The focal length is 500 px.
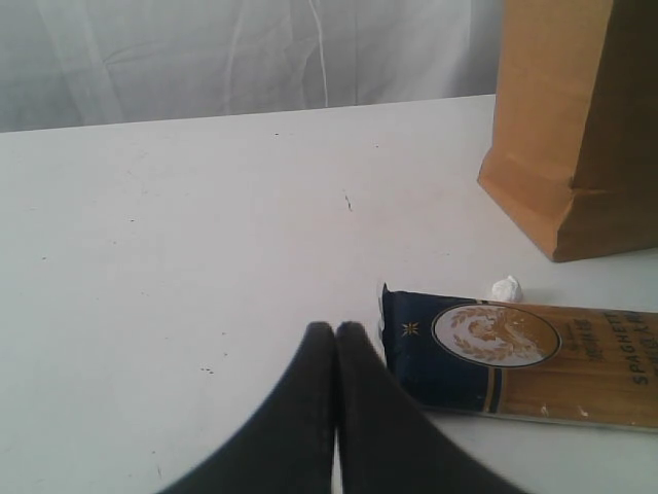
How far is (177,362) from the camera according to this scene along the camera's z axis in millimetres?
336

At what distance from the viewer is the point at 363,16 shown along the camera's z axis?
28.79 inches

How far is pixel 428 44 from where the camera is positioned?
765 mm

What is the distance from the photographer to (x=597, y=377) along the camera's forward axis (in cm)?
28.7

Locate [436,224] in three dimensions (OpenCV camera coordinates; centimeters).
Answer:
(10.0, 0.1, 46.7)

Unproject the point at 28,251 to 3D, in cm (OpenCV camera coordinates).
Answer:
(-26.3, 2.4, 44.9)

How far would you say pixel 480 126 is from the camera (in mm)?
661

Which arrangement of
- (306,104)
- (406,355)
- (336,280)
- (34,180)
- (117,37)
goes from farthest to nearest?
(306,104) > (117,37) > (34,180) > (336,280) > (406,355)

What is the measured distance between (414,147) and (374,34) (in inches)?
9.16

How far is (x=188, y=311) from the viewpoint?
1.240 ft

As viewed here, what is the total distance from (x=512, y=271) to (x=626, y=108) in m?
0.14

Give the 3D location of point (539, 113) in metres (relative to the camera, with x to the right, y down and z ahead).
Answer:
(0.162, -0.084, 0.392)

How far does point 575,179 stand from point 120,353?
343mm

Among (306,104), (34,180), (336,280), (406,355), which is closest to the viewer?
(406,355)

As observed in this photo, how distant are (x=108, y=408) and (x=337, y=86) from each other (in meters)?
0.59

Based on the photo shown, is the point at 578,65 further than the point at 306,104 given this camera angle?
No

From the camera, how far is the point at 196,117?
0.77 m

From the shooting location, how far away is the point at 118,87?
28.93 inches

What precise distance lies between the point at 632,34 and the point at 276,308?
294mm

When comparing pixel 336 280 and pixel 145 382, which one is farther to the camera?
pixel 336 280

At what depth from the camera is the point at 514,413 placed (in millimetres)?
284

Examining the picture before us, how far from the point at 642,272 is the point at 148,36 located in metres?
0.65

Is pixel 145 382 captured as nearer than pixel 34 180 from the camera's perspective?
Yes
